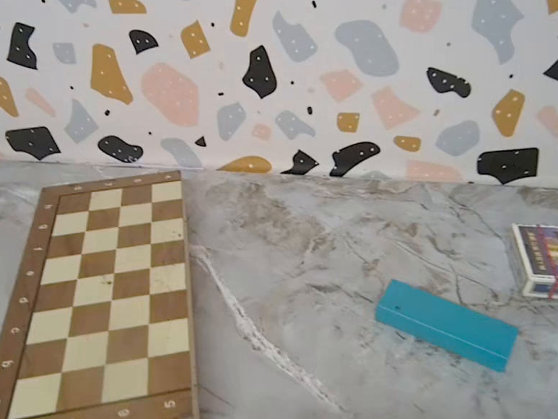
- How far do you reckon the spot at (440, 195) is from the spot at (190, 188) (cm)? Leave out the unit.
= 23.2
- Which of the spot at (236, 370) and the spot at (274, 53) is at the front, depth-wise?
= spot at (236, 370)
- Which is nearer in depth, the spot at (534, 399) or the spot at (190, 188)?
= spot at (534, 399)
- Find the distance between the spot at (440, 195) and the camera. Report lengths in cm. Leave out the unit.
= 45.0
